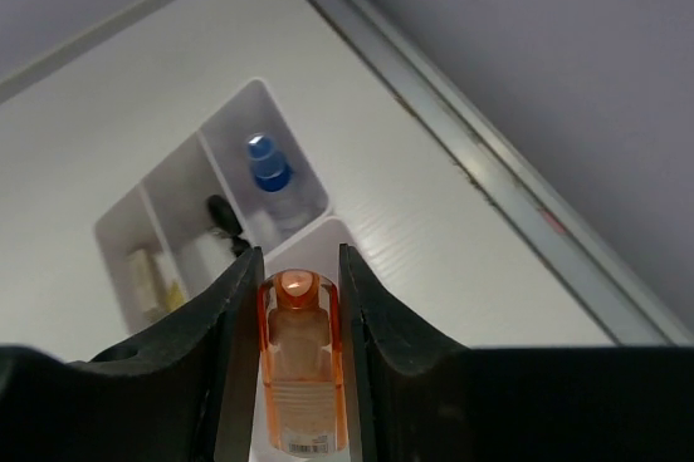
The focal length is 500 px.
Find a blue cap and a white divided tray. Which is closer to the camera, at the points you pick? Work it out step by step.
Blue cap: at (270, 170), depth ≈ 28.0 cm
White divided tray: at (161, 217), depth ≈ 31.2 cm
Comparison: 28.0 < 31.2
Answer: blue cap
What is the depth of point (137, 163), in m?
0.43
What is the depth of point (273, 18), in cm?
46.9
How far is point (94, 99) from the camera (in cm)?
45.5
